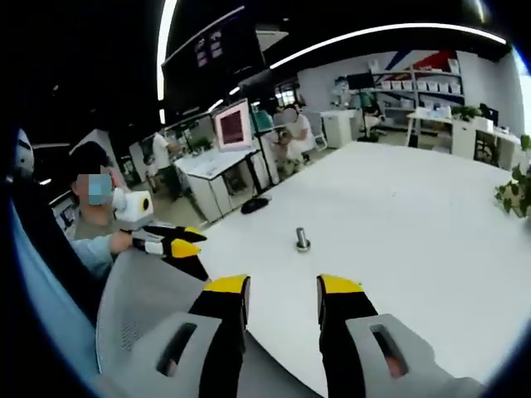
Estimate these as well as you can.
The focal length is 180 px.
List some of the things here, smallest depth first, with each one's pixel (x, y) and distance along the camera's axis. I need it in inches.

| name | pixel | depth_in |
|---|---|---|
| black computer mouse | [252, 205] | 26.3 |
| white desk | [203, 172] | 29.9 |
| computer monitor | [232, 123] | 32.6 |
| white storage bin | [406, 104] | 136.6 |
| white storage bin | [373, 65] | 141.9 |

